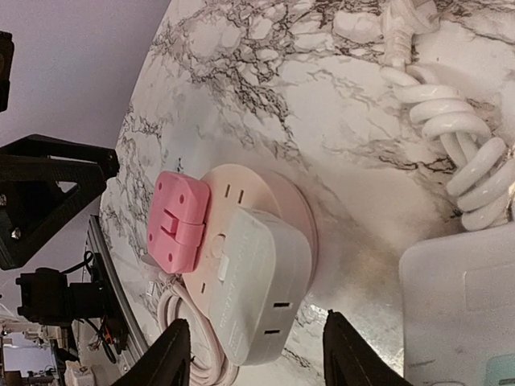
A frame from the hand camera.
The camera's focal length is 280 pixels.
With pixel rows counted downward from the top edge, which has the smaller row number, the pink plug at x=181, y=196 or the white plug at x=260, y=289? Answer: The pink plug.
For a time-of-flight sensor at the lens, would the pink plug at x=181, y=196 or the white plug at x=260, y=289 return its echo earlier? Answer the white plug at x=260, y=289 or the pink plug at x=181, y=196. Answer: The white plug.
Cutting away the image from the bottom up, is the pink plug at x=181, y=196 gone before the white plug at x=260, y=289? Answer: No.
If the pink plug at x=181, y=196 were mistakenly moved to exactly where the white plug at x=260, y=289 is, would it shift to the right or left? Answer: Right.
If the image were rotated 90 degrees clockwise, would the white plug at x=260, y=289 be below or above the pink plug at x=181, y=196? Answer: Below.
